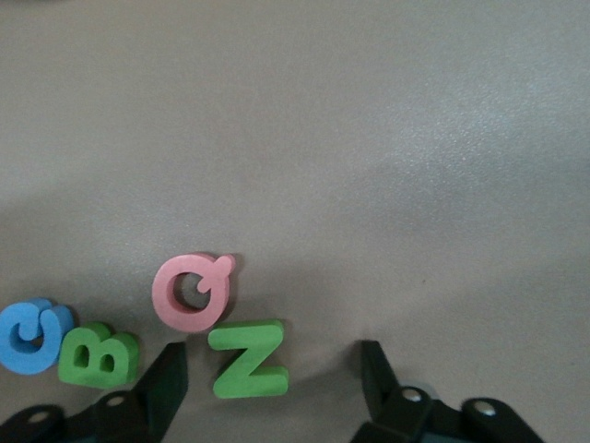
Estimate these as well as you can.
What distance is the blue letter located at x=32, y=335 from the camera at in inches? 6.0 in.
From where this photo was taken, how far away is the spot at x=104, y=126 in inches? 6.2 in.
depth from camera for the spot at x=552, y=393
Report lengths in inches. 5.7 in.
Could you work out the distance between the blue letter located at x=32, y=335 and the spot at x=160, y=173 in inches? 3.5 in.
